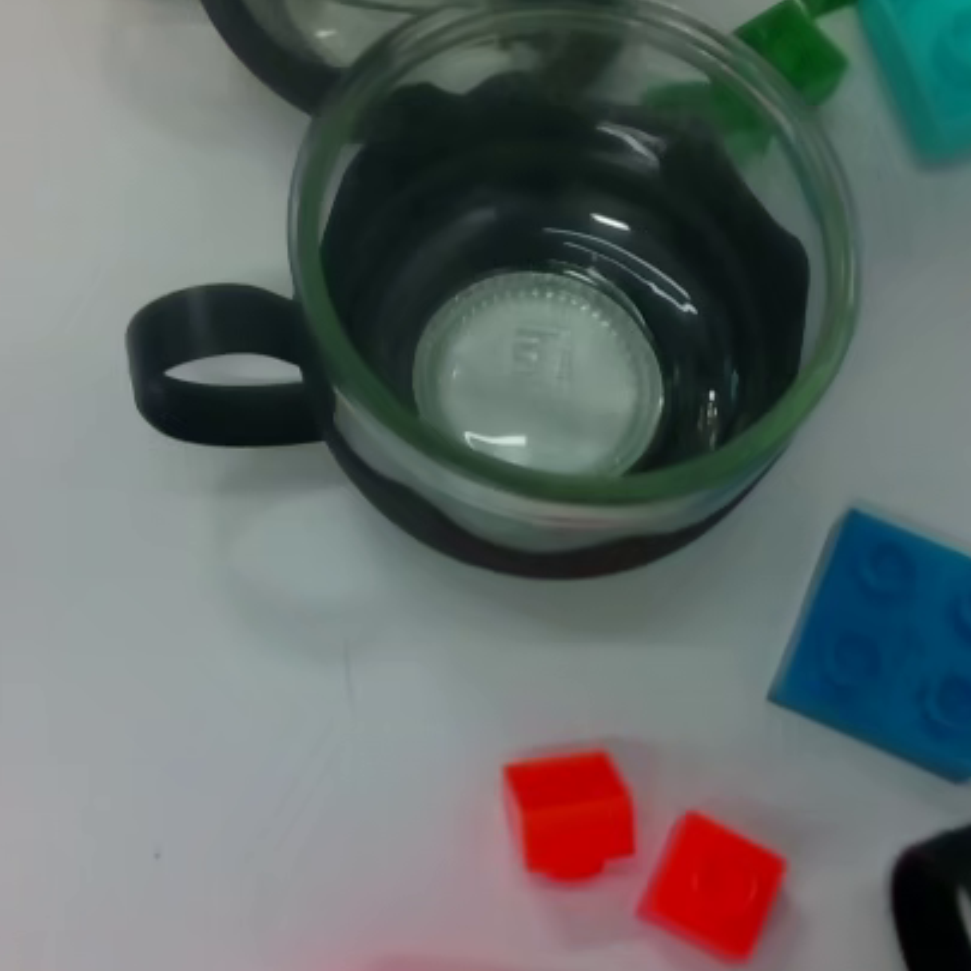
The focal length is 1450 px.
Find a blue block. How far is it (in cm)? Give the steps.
Pixel: (902, 660)
Edge pixels: (871, 741), (950, 550)
Size in the image = sqrt((950 - 871)^2 + (741 - 550)^2) = 207 px
Real size ≈ 3.2 cm
Depth = focal length * real size / size in the image = 1450 * 3.2 / 207 = 22.4 cm
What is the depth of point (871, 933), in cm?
21.0
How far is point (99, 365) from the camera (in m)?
0.227
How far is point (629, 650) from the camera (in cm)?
22.0
